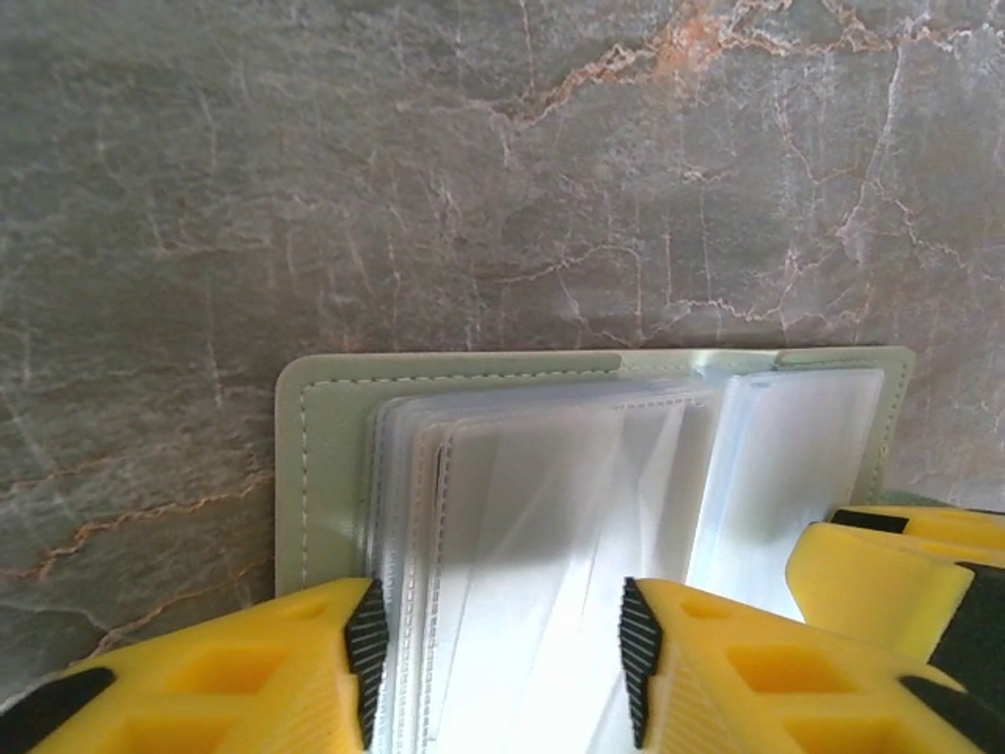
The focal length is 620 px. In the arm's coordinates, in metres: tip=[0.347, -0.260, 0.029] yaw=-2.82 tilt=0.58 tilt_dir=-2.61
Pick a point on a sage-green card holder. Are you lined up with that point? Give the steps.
Sage-green card holder: at (330, 396)
Spot straight below the gripper: (464, 566)
Gap right in the image ≈ -0.018 m
Gap up in the image ≈ 0.034 m
Image right, in the arm's axes = (cos(yaw), sin(yaw)) = (cos(-2.82), sin(-2.82)) = (-0.949, -0.316)
Image up, in the arm's axes = (-sin(yaw), cos(yaw)) = (0.316, -0.949)
Move = gap right × image right + gap up × image up = -0.018 × (-0.949, -0.316) + 0.034 × (0.316, -0.949) = (0.028, -0.027) m
Target = tip + move = (0.347, -0.260) + (0.028, -0.027) = (0.375, -0.287) m
Length of the move = √(0.028² + (-0.027)²) = 0.039 m
Lined up (within 0.02 m)? 0.039 ≥ 0.02, so no
